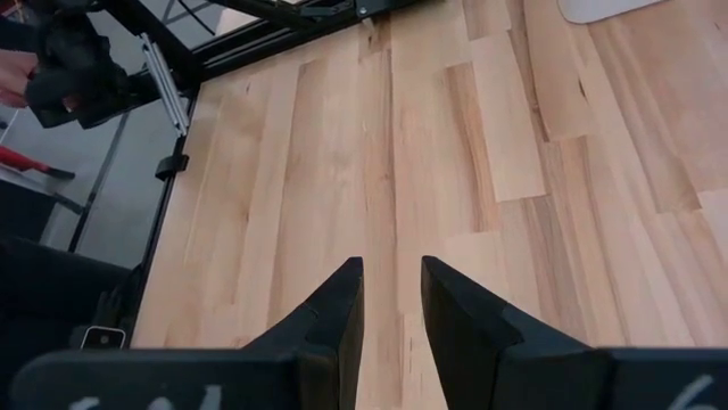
<question>Has the point at (x=334, y=25) got more than 80 centimeters of space between it and the camera? Format: JSON</question>
<answer>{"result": false}</answer>
<question>Please estimate how far the point at (x=334, y=25) lies from the point at (x=356, y=95). [cm] Format: JSON</question>
<answer>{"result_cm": 13.6}</answer>
<question>What depth does the camera see the point at (x=548, y=264) at in cm? Format: JSON</question>
<answer>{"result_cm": 29.0}</answer>
